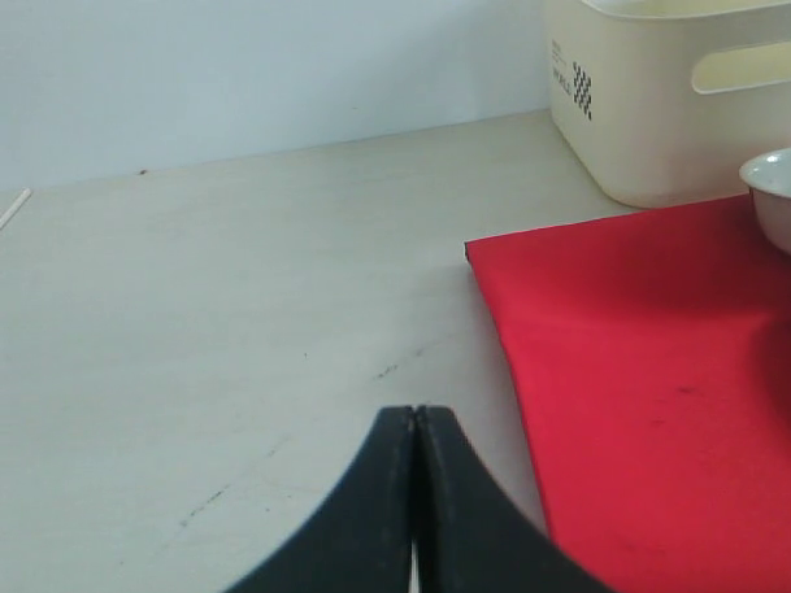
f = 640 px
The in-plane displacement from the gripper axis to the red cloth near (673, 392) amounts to 12.8 cm to the right and 9.3 cm down.
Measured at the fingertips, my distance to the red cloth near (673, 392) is 24.1 cm.
